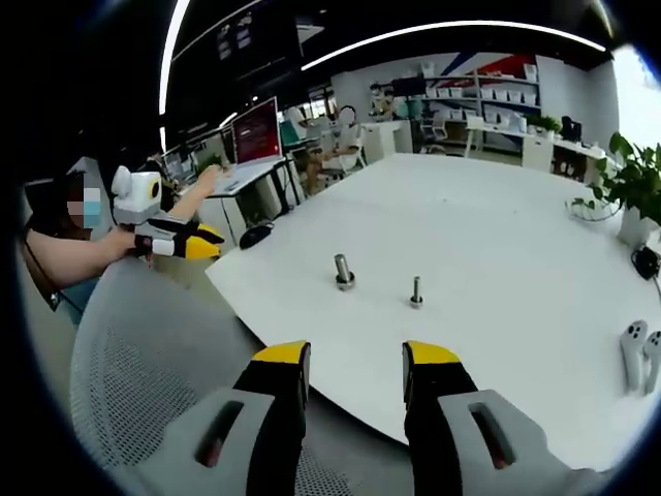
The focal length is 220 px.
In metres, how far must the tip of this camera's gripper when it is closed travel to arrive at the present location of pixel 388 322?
0.209

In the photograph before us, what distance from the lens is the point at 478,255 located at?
39.1 centimetres

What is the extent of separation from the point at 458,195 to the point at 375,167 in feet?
1.670

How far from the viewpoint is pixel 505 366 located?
0.669ft

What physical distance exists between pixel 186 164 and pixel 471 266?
528.5 centimetres

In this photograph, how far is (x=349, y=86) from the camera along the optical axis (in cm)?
467.1

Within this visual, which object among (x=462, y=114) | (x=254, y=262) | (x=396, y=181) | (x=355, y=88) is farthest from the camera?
(x=355, y=88)

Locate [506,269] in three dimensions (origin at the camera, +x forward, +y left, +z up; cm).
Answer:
(34.0, -31.3, -4.1)

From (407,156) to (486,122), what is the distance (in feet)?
15.480

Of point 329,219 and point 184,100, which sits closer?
point 329,219

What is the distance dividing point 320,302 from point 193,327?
312mm

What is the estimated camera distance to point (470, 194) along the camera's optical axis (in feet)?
2.025

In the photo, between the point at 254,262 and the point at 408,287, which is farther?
the point at 254,262

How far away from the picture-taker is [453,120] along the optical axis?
4.280 m

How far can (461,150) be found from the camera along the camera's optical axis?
4032 mm

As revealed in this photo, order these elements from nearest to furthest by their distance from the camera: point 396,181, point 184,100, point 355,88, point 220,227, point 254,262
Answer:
point 254,262 → point 396,181 → point 220,227 → point 184,100 → point 355,88

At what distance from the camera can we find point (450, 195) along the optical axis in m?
0.633

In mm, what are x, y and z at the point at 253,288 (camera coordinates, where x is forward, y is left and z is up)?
(453, 205, -91)

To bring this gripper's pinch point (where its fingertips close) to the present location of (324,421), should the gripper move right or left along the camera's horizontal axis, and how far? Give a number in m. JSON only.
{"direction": "left", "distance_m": 0.037}

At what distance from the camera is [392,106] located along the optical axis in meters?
3.939

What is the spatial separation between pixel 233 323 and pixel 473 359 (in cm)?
42.5

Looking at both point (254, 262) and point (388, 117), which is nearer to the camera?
point (254, 262)

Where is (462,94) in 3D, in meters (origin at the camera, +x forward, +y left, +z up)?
(3.814, -2.865, 3.771)

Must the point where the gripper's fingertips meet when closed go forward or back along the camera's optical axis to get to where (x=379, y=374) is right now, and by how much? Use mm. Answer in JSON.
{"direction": "forward", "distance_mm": 125}

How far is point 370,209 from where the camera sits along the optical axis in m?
0.653

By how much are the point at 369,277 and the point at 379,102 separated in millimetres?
5261

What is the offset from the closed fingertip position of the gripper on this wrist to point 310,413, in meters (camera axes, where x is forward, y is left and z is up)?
(0.094, 0.057, -0.160)
